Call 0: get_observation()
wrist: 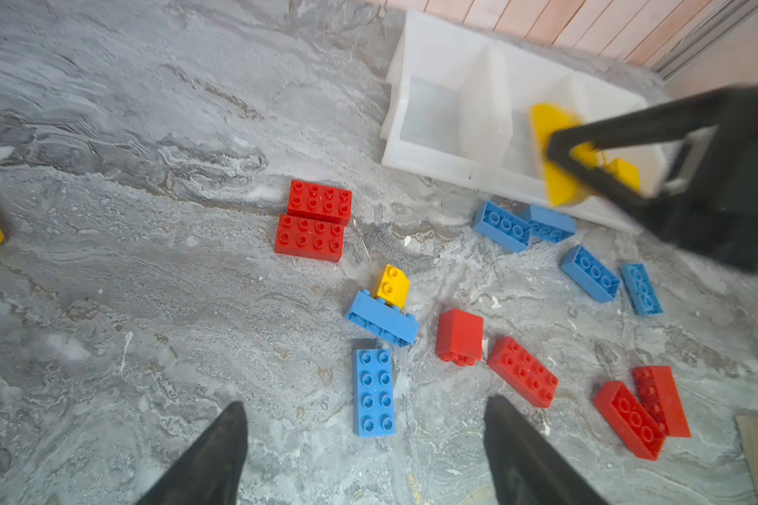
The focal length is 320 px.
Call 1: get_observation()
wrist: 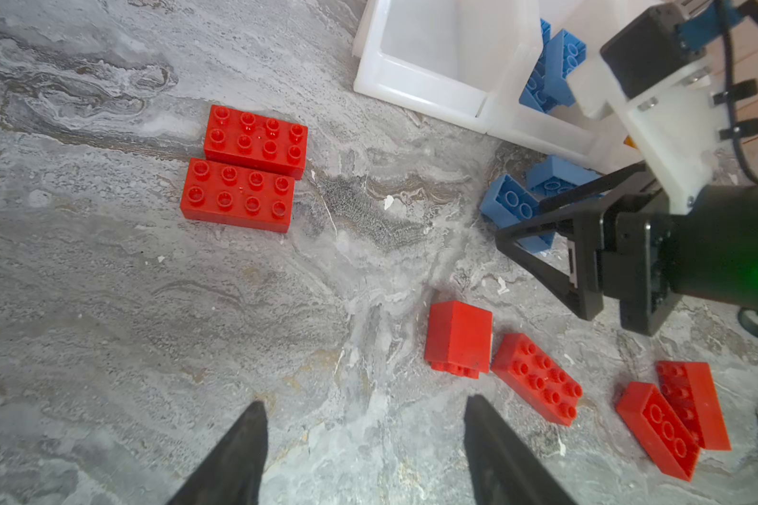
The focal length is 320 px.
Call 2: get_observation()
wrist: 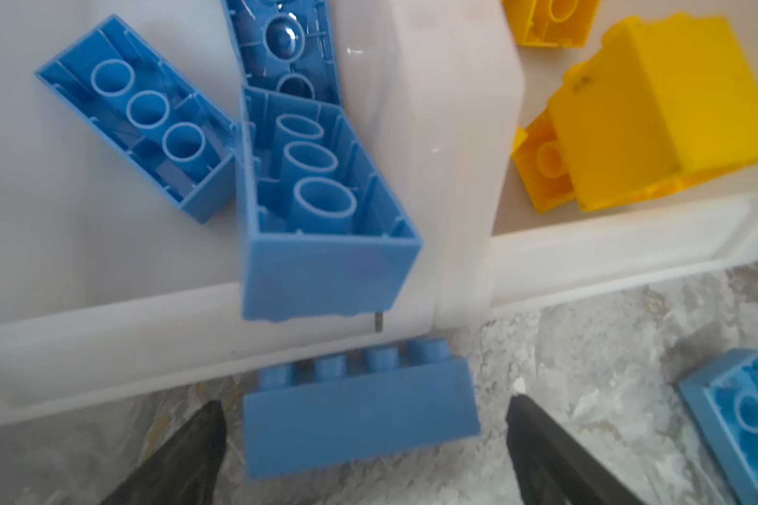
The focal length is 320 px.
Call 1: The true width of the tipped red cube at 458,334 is 0.043 m.
